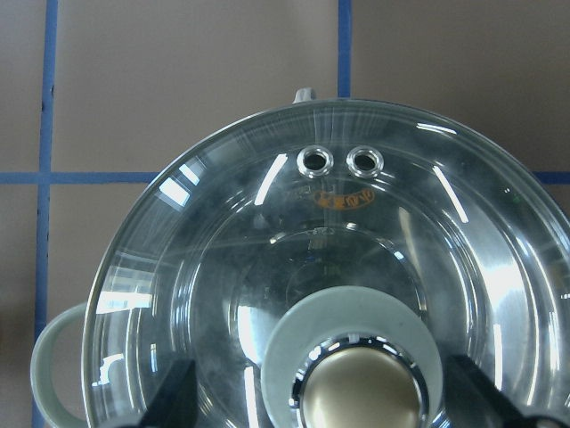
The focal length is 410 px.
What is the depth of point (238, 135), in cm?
19.5
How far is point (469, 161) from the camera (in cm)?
19.0
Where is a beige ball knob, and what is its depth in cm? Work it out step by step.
Position in the image: (361, 388)
Edge pixels: (305, 387), (415, 387)
Apparent span = 415 - 305 = 110 px
Real span ≈ 3.5 cm
Depth = focal length · real span / apparent span = 410 · 3.5 / 110 = 13.0 cm
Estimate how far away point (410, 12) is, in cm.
33.2
